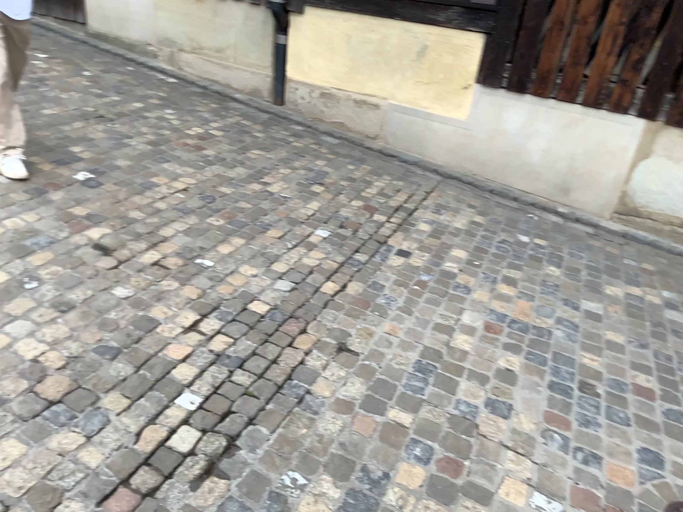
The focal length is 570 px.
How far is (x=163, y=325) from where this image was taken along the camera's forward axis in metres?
2.15

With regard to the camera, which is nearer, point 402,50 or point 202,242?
point 202,242

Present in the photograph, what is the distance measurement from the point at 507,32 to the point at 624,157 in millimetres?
1163

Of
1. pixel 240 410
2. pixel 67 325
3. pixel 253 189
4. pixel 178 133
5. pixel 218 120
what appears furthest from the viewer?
pixel 218 120

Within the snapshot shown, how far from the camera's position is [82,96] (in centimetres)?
443

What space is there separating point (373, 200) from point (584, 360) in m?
1.67

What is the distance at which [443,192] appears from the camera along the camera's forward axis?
400 centimetres

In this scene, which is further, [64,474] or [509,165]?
[509,165]

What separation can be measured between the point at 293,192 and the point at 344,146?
3.83 feet

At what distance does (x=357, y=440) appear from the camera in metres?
1.84

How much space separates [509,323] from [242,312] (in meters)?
1.22

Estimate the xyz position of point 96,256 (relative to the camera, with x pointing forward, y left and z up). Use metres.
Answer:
(2.47, 1.05, 0.00)

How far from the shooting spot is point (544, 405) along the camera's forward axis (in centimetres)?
213

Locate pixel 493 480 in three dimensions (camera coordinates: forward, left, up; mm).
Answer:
(1761, -490, -696)

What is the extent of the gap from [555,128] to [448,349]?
7.47 ft

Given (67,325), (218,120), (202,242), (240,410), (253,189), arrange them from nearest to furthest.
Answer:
(240,410), (67,325), (202,242), (253,189), (218,120)

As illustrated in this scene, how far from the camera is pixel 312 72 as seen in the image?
472 centimetres

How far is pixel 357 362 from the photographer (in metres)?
2.19

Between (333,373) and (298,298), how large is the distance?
1.60 feet

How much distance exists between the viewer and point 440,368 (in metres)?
2.24

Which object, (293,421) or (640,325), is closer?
(293,421)

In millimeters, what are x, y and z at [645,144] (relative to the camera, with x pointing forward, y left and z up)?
(3695, -2022, 734)

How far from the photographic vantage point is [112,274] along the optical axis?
2.38m
